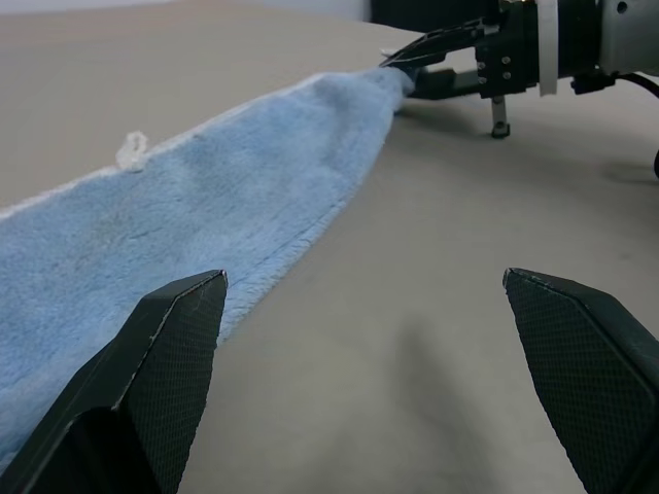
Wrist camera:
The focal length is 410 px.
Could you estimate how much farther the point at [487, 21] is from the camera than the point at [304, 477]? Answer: by 14.5 centimeters
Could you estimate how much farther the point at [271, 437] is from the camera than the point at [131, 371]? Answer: by 4.7 centimeters
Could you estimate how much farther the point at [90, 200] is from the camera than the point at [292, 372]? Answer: by 3.5 centimeters
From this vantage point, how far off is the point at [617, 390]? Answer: It's roughly 6.2 centimeters from the lens.
